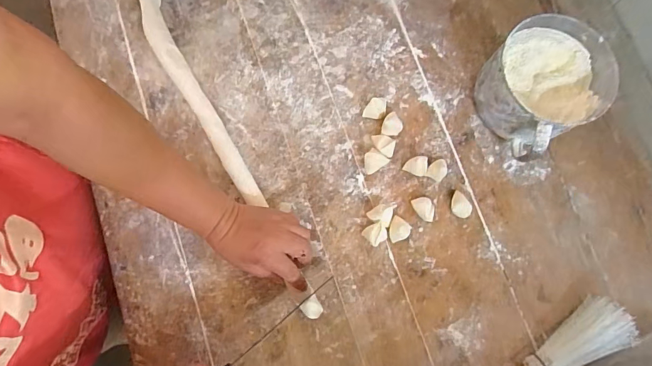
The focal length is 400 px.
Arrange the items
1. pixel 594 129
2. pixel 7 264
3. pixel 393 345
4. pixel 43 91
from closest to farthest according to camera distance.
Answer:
pixel 43 91 → pixel 7 264 → pixel 393 345 → pixel 594 129

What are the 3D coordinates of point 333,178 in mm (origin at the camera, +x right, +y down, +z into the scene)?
(10, -6, 540)

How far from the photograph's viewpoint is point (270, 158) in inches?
21.35

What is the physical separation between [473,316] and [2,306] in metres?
0.51

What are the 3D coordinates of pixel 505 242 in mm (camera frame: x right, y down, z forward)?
(239, 80, 529)

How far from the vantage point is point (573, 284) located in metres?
0.52

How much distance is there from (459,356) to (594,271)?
21.5cm

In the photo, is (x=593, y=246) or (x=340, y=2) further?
(x=340, y=2)

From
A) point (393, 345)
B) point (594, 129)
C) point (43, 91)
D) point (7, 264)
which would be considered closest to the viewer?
point (43, 91)

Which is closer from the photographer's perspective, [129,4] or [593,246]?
[593,246]

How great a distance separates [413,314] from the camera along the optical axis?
1.675 ft

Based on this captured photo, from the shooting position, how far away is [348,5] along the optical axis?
58.8 cm

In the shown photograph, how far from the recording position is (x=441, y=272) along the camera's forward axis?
51.6 centimetres

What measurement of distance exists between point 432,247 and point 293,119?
25.6 cm

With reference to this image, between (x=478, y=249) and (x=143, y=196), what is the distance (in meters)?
0.41

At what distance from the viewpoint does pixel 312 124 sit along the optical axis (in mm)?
552

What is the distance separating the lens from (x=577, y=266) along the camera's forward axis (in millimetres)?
525

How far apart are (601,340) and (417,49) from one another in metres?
0.44

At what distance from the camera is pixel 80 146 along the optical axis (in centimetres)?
33.2

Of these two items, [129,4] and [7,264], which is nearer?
[7,264]

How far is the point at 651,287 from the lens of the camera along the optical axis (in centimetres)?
52.0

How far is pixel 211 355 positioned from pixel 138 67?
40.4cm

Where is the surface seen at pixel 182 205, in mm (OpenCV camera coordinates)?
(-149, 24, 412)
